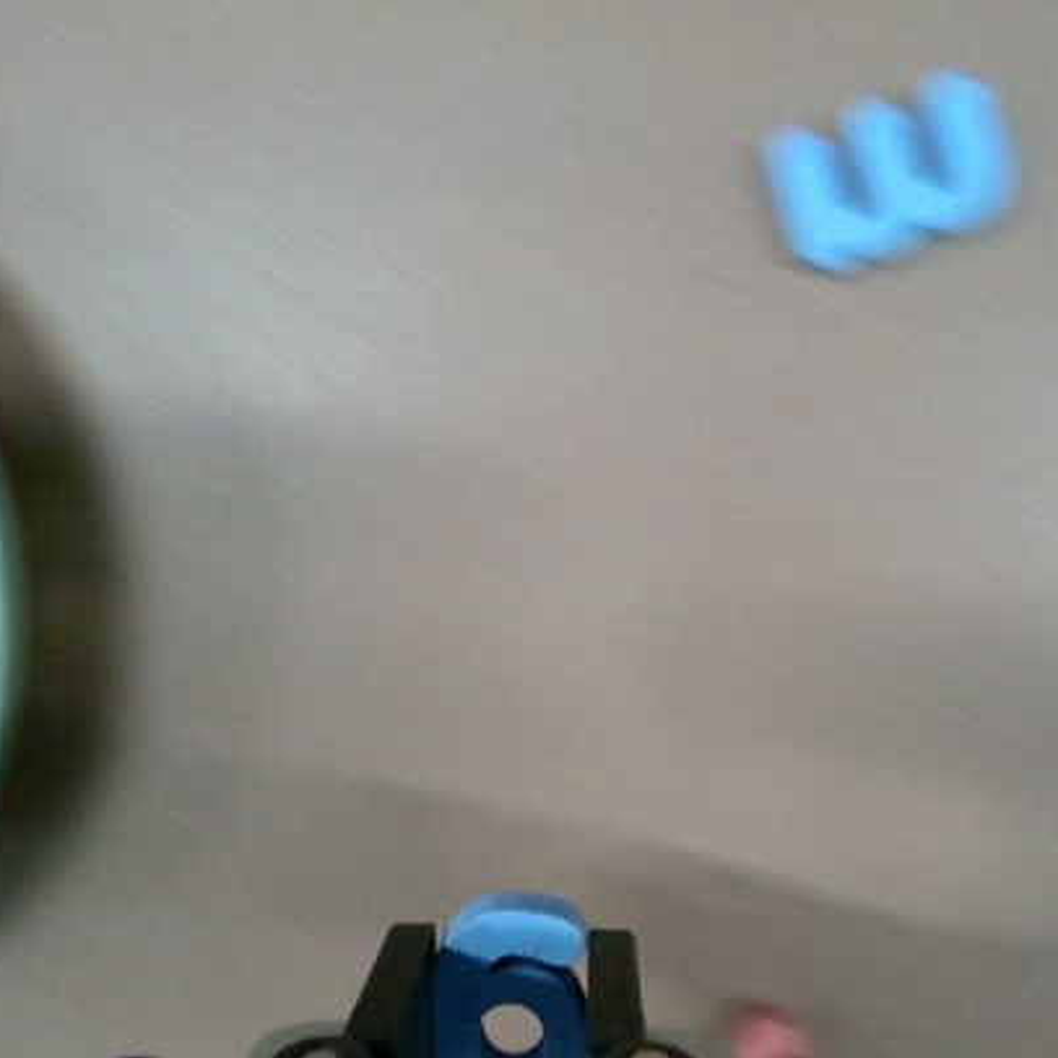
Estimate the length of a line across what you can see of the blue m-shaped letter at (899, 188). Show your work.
True size: about 2.7 cm
Endpoints: (868, 101), (920, 245)
Size in pixels = sqrt((920 - 868)^2 + (245 - 101)^2) = 153 px
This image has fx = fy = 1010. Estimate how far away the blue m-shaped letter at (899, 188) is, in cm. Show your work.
Depth = focal length * true size / size in pixels = 1010 * 2.7 / 153 = 17.8 cm
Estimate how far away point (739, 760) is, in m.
0.204
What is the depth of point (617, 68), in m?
0.189
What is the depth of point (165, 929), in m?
0.228
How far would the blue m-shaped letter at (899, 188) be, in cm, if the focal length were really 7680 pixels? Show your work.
Depth = focal length * true size / size in pixels = 7680 * 2.7 / 153 = 135.5 cm
